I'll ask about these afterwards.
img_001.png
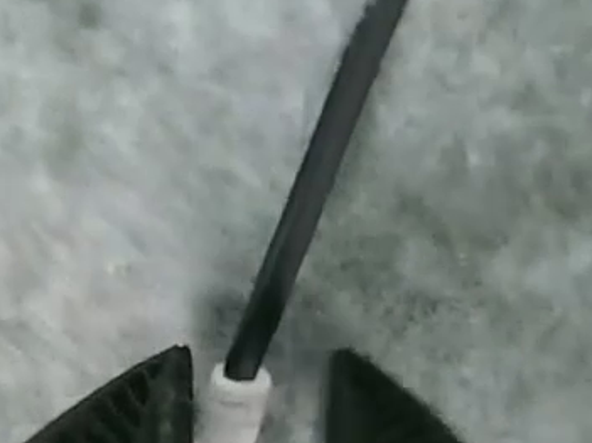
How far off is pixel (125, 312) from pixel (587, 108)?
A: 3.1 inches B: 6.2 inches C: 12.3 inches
A
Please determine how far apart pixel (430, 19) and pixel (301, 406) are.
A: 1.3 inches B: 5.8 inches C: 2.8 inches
C
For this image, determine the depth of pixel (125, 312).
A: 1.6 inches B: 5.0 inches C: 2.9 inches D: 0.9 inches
B
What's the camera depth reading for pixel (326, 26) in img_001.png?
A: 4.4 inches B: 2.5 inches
A
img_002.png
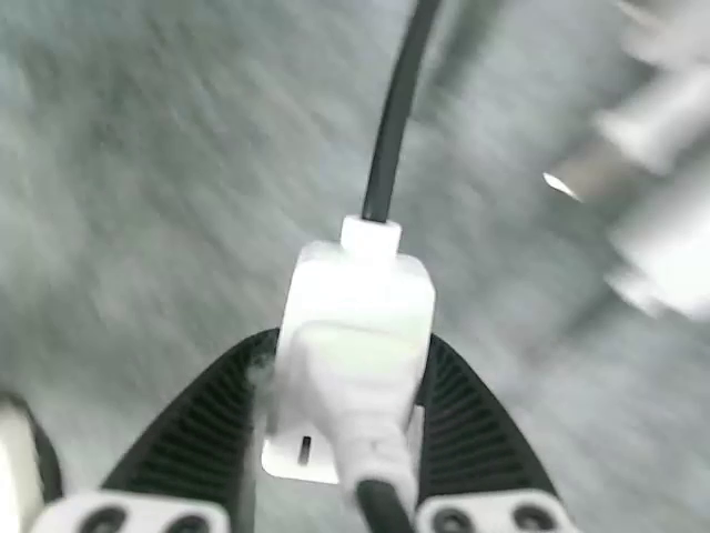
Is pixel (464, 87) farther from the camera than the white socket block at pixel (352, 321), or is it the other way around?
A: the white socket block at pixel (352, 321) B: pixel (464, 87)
B
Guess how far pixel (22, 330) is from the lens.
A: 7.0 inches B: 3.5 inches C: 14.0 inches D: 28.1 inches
A
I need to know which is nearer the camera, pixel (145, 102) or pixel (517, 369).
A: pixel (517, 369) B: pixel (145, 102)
B
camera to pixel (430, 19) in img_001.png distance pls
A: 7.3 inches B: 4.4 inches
B
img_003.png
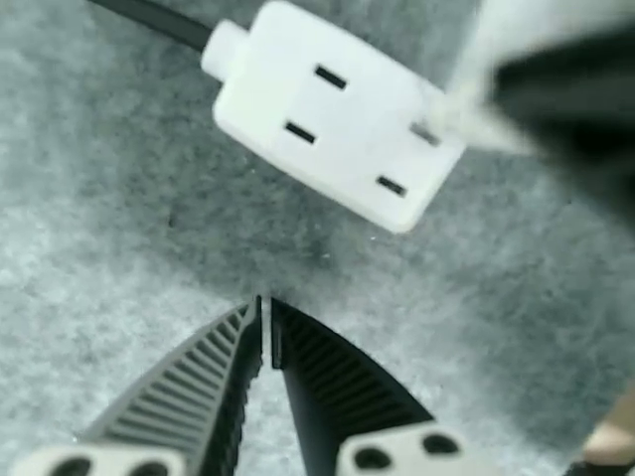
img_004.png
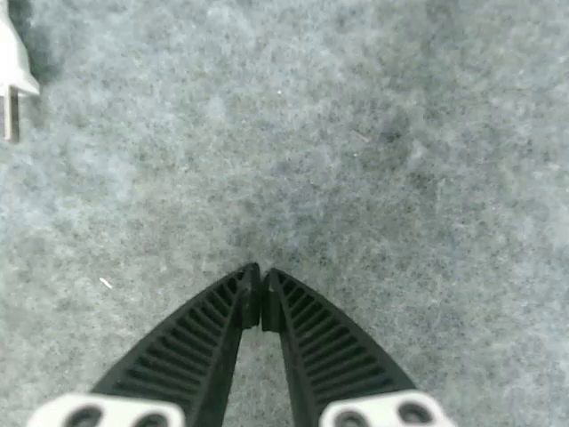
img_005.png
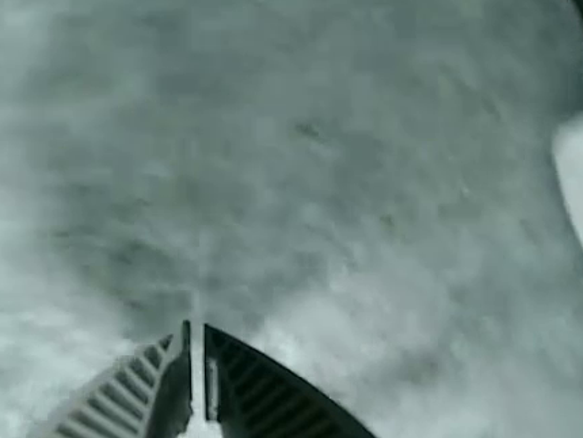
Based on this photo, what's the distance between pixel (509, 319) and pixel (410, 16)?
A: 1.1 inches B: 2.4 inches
B
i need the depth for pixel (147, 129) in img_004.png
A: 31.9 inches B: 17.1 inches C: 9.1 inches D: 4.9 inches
D
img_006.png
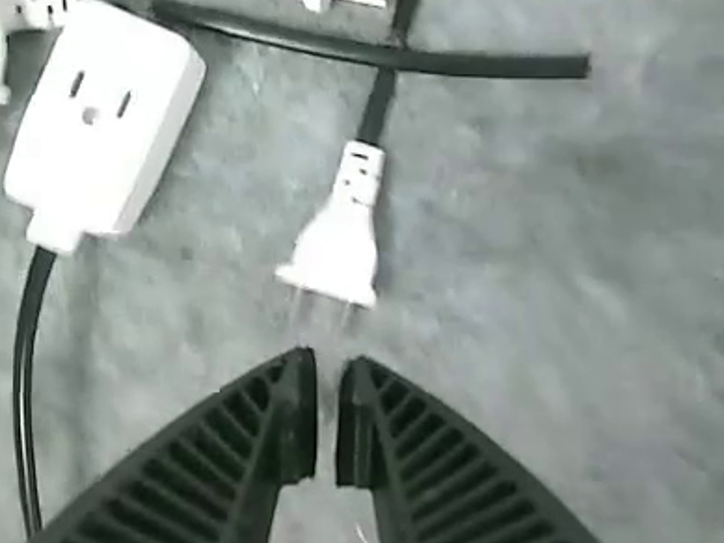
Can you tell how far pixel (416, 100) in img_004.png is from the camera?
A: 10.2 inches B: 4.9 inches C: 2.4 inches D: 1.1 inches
B
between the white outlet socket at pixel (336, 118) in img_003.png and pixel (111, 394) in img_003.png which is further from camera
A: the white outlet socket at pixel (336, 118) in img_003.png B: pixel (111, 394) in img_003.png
B
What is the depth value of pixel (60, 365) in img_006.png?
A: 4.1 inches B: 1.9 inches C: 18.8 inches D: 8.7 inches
D
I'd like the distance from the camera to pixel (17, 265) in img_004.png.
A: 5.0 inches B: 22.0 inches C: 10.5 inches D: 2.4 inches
A
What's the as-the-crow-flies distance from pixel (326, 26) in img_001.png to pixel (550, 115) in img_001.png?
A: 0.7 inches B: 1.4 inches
B
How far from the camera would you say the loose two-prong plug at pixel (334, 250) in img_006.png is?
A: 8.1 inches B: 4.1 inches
A
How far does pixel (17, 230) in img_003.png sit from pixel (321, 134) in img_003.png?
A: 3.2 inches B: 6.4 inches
A
